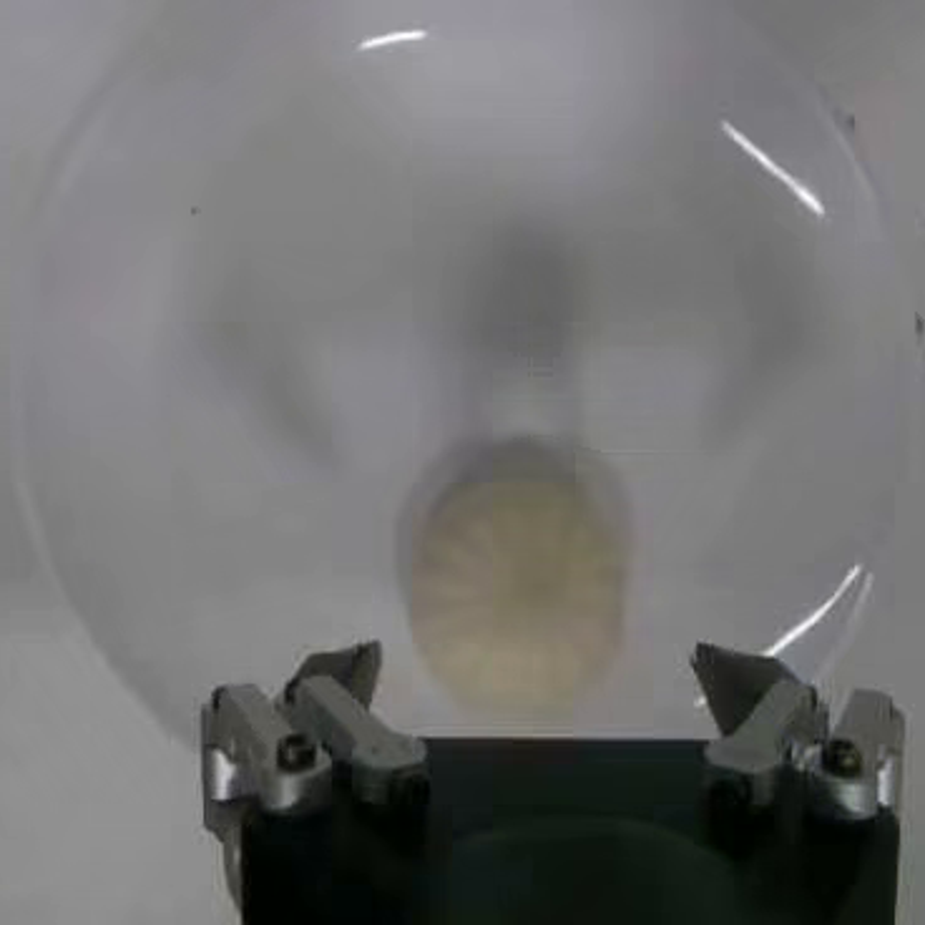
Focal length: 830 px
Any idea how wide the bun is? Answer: 0.079 metres.
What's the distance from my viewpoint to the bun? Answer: 0.303 metres.
